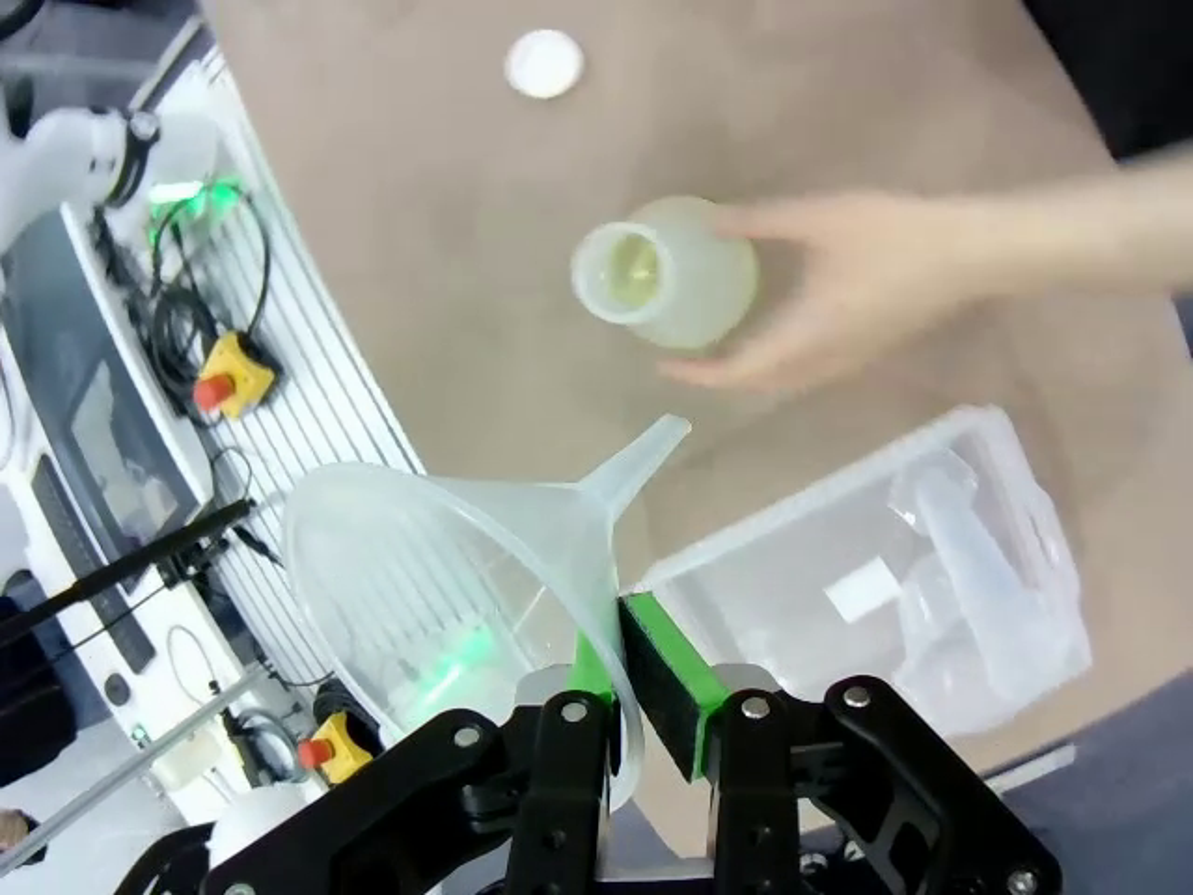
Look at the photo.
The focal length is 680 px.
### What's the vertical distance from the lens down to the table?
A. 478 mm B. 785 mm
A

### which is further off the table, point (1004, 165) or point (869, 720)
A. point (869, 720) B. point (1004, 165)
A

